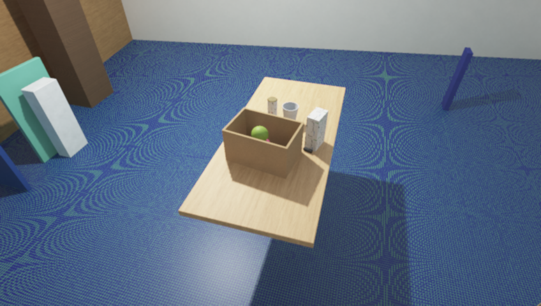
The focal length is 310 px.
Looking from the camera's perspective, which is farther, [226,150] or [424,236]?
[424,236]

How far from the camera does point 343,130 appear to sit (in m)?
2.824

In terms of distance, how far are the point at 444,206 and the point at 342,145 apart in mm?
899

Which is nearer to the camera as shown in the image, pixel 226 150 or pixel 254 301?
pixel 226 150

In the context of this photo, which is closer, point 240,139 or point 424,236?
point 240,139

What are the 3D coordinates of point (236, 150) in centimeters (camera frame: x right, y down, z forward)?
(-15.0, -1.0, 134.2)

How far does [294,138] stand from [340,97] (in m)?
0.710

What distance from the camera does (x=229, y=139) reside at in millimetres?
1315

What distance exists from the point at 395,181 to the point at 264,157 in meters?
1.438

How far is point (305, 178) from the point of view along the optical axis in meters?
1.322

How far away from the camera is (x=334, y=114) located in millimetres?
1699

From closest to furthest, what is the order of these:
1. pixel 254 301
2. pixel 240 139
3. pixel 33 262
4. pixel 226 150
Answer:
pixel 240 139 < pixel 226 150 < pixel 254 301 < pixel 33 262

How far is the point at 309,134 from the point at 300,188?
275 mm

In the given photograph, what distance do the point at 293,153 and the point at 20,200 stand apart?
6.922 ft

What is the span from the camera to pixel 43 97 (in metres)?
2.210

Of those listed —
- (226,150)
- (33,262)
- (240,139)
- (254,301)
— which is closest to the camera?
(240,139)

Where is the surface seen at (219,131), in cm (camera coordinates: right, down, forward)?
(-46.7, -19.7, 281.1)

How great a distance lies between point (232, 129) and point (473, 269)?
162.4 centimetres

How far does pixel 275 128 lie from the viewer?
1424 millimetres

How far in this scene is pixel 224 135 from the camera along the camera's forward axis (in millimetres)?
1315

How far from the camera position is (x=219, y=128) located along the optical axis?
9.347 feet

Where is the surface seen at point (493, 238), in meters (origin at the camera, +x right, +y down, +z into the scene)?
(1.421, 0.543, 1.946)

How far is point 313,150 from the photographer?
1.453 meters
